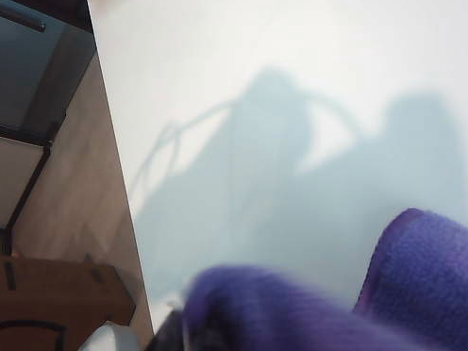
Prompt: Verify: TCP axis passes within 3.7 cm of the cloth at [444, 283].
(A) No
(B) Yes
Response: (A)

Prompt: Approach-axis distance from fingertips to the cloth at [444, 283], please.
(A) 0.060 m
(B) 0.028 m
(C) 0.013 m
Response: (B)

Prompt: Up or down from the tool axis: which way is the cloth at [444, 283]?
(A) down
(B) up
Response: (A)

